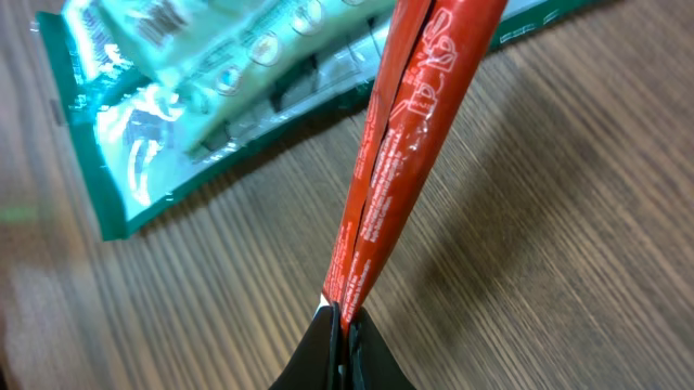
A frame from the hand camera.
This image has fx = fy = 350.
The z-distance from the camera to pixel (657, 154) is 0.110 m.
The z-distance from the camera to pixel (425, 293) is 0.134 m.
The z-distance from the camera to pixel (428, 337) is 0.133 m.
The z-distance from the camera to pixel (689, 224) is 0.107 m.
The z-distance from the camera to pixel (248, 115) is 0.146 m.
The z-distance from the camera to pixel (476, 350) is 0.127 m.
The range from the camera to pixel (210, 285) is 0.172 m.
